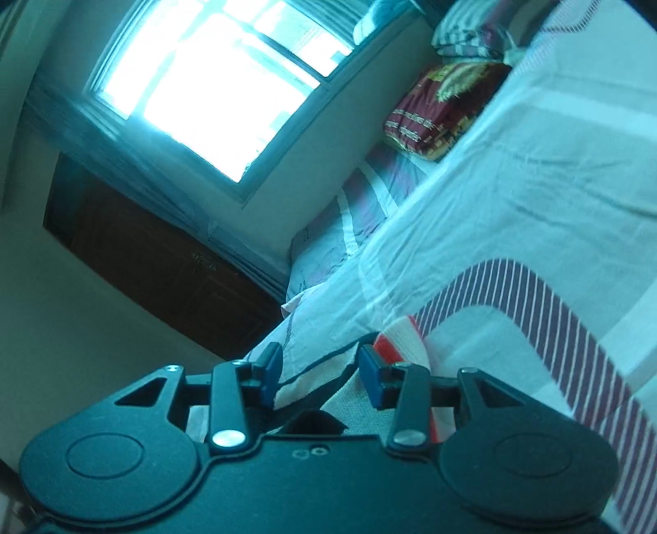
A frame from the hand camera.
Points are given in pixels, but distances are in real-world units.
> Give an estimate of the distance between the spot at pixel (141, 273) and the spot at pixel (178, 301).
About 0.35 m.
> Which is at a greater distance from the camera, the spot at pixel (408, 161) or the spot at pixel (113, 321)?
I think the spot at pixel (113, 321).
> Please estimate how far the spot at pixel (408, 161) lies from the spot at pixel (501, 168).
That's roughly 1.04 m.
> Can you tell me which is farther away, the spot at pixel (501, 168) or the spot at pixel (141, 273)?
the spot at pixel (141, 273)
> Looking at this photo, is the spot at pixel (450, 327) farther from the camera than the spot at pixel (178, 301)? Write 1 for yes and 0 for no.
0
